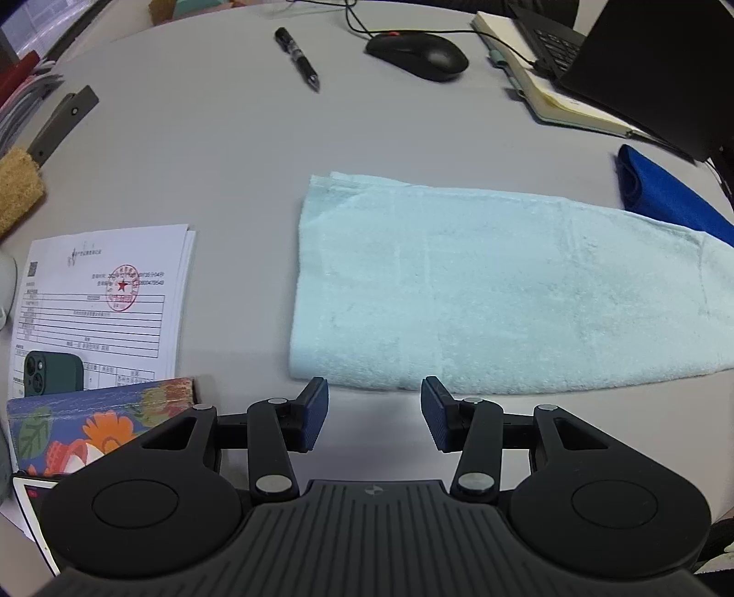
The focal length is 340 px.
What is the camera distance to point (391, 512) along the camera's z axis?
53 millimetres

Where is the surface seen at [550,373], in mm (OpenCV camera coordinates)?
(121, 48, 214)

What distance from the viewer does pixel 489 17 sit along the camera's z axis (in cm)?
31.6

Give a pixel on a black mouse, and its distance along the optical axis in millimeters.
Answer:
[418,55], 272 millimeters

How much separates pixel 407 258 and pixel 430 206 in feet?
0.154

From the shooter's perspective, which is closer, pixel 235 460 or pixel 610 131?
pixel 235 460

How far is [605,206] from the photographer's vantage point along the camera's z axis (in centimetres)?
26.3

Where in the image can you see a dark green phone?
[53, 374]

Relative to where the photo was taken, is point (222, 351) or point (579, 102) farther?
point (579, 102)

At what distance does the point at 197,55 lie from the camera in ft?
0.953

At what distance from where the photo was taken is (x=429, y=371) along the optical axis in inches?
8.30

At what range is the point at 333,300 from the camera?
0.721ft

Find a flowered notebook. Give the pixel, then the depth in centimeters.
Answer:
(97, 418), 16.4 centimeters

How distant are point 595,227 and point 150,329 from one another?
1.192 feet

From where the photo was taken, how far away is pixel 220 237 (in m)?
0.227

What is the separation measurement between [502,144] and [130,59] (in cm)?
49.2

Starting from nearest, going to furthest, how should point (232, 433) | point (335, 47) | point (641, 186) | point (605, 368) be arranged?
point (232, 433) < point (605, 368) < point (641, 186) < point (335, 47)

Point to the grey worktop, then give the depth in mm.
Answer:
[207,152], 248 mm

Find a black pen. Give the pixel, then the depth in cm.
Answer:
[297,53], 28.0 cm

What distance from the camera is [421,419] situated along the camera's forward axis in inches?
7.98

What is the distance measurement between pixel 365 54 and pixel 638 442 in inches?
17.66

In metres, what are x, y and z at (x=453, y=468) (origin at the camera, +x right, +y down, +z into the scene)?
(0.049, 0.103, 0.195)

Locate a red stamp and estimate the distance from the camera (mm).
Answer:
[122,287], 209 mm
